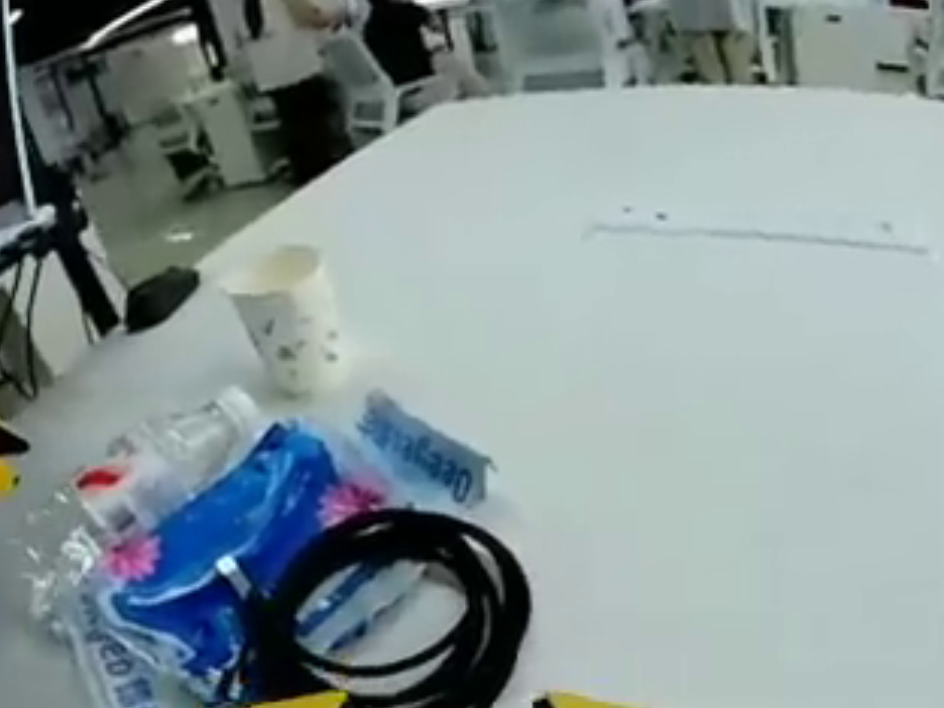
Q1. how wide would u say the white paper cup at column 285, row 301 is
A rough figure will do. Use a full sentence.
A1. Measured across, the white paper cup at column 285, row 301 comes to 0.06 meters.

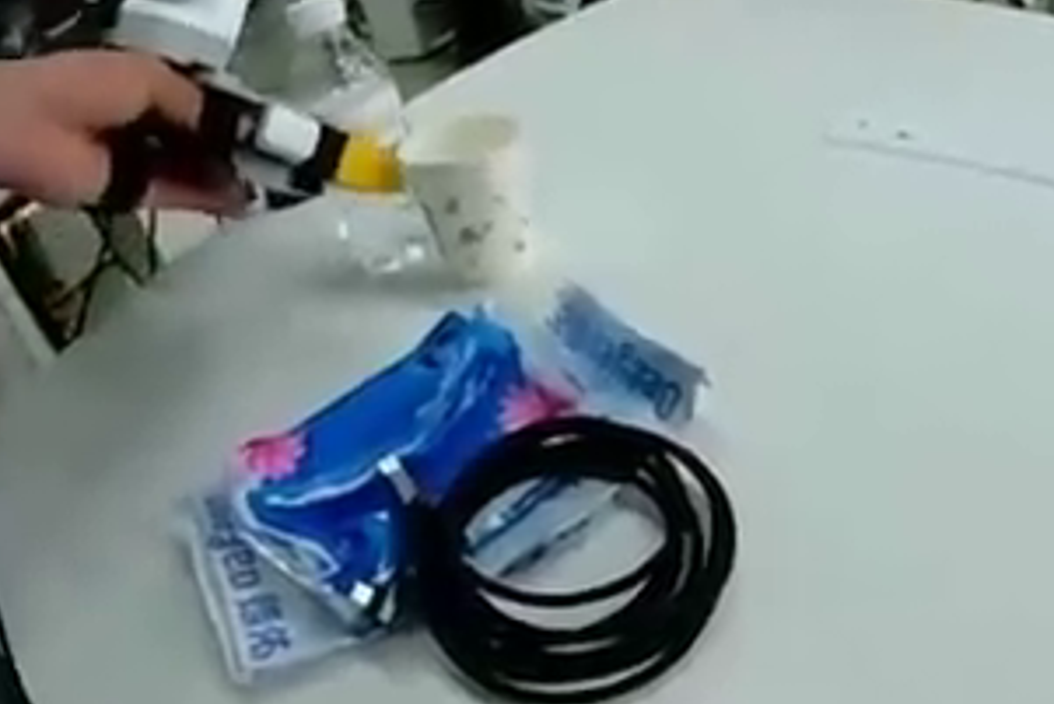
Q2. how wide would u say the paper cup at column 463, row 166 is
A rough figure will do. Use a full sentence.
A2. Measured across, the paper cup at column 463, row 166 comes to 0.06 meters.

